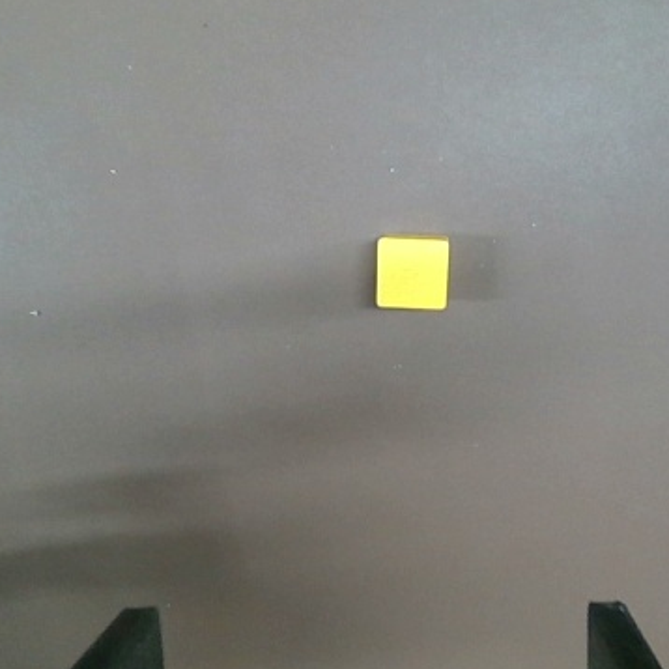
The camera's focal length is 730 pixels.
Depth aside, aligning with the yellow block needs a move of 0.6 centimeters to the right and 8.3 centimeters up.
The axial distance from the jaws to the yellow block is 36.4 centimeters.
